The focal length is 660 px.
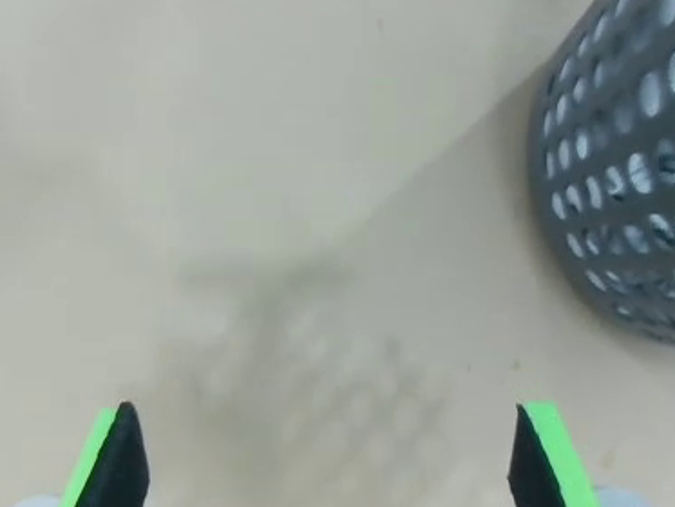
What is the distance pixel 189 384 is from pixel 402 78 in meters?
0.191

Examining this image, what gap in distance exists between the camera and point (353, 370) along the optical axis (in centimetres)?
32.1

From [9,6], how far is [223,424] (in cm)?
25.1

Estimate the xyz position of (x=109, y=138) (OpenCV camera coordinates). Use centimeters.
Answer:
(-11.5, -5.7, 31.4)

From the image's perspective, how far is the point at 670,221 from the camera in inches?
7.96

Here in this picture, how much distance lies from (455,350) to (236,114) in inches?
6.41

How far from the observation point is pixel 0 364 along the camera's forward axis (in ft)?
0.976

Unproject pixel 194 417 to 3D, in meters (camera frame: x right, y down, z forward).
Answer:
(-0.070, 0.080, 0.309)

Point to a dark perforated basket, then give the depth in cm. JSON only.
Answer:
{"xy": [666, 172], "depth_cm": 19.2}

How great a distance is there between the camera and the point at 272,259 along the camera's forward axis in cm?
32.0

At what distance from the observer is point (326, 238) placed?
1.065 feet

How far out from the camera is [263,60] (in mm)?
328

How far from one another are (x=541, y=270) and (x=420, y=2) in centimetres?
16.0

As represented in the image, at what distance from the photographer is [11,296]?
0.301m

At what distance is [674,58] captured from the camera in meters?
0.171
